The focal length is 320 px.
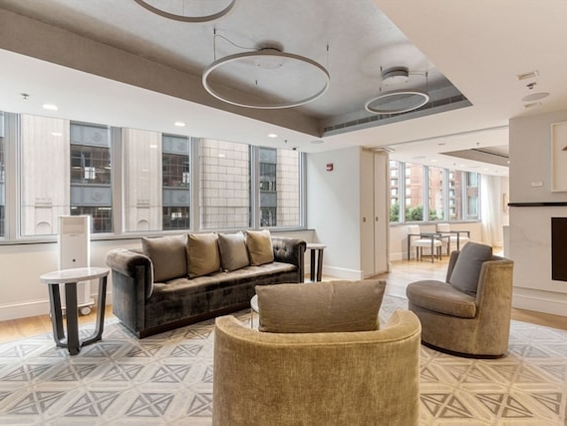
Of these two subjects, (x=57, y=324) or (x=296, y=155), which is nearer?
(x=57, y=324)

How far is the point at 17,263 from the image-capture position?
3696 mm

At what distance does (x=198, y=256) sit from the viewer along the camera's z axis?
12.2 ft

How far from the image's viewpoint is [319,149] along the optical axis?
236 inches

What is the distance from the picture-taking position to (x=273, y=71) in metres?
3.37

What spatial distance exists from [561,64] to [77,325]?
4.50 m

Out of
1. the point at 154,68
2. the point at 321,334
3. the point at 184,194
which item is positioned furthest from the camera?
the point at 184,194

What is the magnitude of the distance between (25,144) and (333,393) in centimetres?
452

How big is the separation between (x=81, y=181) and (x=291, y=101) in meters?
2.96

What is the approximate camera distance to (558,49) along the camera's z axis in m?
2.31

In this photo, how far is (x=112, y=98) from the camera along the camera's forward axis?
3231 millimetres

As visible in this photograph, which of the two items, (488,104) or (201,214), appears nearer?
(488,104)

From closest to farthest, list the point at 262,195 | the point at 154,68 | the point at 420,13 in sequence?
the point at 420,13
the point at 154,68
the point at 262,195

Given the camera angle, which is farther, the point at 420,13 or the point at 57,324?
the point at 57,324

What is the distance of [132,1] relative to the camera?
2248 mm

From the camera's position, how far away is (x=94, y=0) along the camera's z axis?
2252 millimetres

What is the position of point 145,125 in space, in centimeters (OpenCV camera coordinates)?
(-183, -116, 428)

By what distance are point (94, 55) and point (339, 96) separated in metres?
2.71

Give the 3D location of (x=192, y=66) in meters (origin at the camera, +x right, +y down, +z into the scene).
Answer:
(-0.91, -1.48, 3.26)

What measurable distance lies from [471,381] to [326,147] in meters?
4.29

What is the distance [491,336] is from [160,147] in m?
4.67

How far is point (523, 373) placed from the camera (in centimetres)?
239

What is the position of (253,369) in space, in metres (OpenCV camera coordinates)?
(-0.10, 0.53, 1.09)
